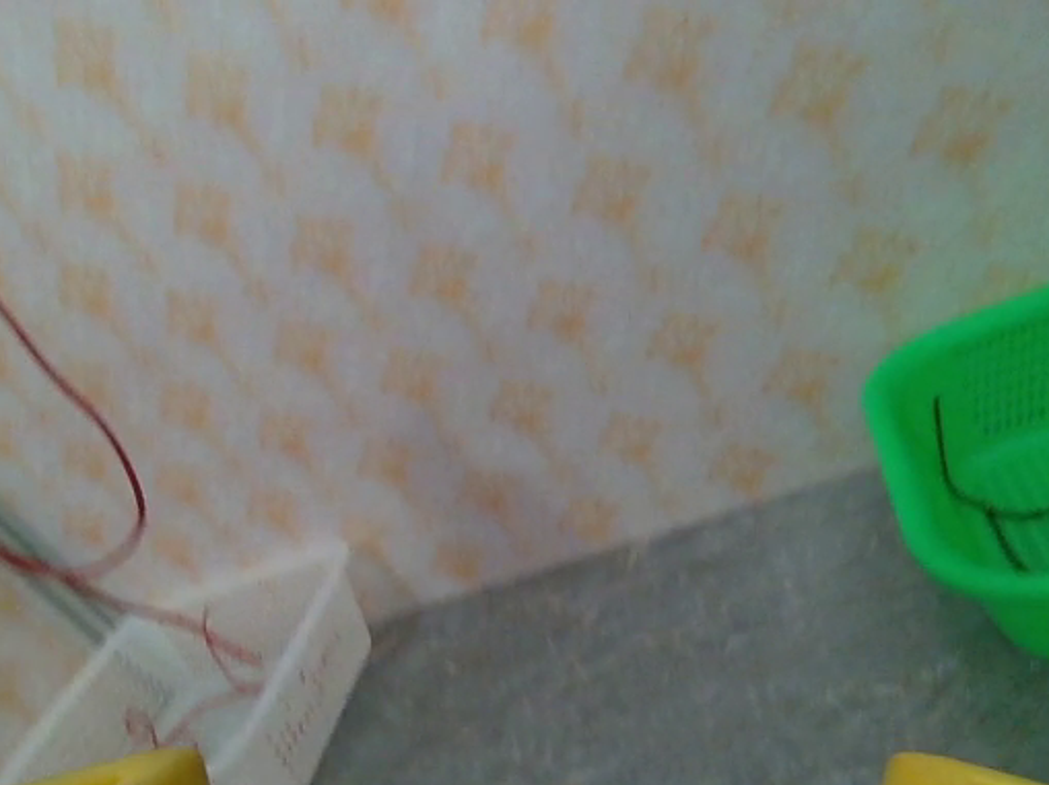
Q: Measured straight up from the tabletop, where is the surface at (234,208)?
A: 0.397 m
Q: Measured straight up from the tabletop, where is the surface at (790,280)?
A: 0.169 m
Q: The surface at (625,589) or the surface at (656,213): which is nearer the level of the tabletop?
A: the surface at (625,589)
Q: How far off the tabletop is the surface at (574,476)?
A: 0.078 m
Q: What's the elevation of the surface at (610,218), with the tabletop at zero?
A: 0.264 m
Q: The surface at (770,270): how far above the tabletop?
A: 0.182 m
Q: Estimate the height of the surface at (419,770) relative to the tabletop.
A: 0.000 m
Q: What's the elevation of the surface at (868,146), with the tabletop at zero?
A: 0.234 m
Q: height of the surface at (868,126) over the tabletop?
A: 0.246 m
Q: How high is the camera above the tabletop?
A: 0.410 m
